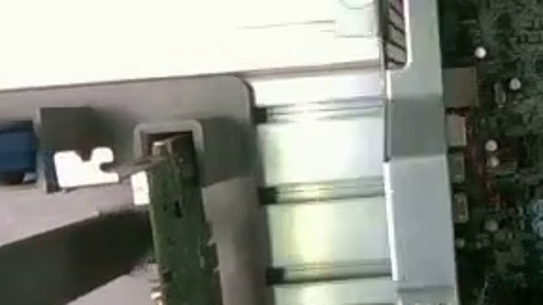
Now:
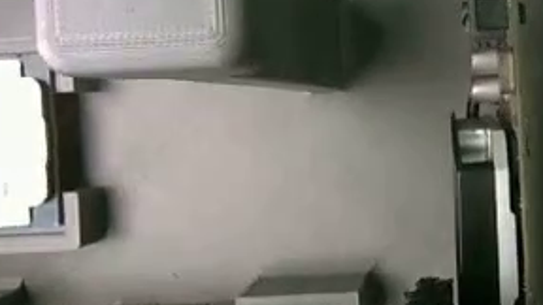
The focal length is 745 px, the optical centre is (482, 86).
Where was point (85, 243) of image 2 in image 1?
out of view
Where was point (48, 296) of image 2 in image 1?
out of view
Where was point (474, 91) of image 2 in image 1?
out of view
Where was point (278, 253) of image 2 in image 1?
out of view
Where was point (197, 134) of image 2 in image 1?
out of view
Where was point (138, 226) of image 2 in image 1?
out of view
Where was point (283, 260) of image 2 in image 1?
out of view
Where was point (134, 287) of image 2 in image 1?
out of view
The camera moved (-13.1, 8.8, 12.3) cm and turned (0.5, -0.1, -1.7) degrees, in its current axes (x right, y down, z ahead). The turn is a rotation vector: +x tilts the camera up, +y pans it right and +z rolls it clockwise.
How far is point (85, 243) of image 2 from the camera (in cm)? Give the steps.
In image 1: out of view, so can't triangulate
Depth by eye ≈ 22.4 cm
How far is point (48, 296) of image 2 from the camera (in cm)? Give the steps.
In image 1: out of view, so can't triangulate
Depth by eye ≈ 23.2 cm
